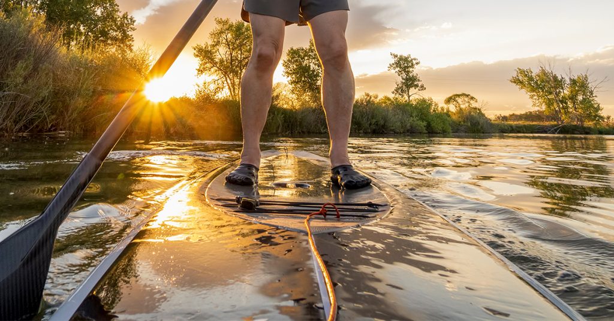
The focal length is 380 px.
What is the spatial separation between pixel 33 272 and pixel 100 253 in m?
0.31

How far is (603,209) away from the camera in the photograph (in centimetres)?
200

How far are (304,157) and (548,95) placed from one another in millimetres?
41354

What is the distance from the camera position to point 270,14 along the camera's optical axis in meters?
2.34

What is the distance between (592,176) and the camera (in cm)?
333

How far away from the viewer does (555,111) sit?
37.4m

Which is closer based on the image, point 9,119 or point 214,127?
point 9,119

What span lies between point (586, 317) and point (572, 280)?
233 millimetres

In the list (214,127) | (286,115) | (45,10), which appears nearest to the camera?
(214,127)

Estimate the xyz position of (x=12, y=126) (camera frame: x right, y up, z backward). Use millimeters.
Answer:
(-4983, 573, -6367)

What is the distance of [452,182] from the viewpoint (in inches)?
114

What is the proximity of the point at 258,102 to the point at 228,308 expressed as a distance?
1.96 metres

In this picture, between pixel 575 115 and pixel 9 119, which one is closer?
pixel 9 119

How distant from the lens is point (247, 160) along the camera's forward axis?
2.39 meters

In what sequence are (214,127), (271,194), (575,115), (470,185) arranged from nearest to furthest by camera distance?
(271,194) < (470,185) < (214,127) < (575,115)

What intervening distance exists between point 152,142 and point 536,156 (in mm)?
6434

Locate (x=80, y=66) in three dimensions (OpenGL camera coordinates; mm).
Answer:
(-4883, 2032, -8102)

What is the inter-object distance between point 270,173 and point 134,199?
94 cm

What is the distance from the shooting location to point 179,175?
9.21ft

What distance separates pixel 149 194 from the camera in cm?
206

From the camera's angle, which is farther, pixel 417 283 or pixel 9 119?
pixel 9 119

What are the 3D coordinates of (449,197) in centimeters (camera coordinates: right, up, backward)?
(86, -22, -229)

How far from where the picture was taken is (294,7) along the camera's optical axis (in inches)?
94.0
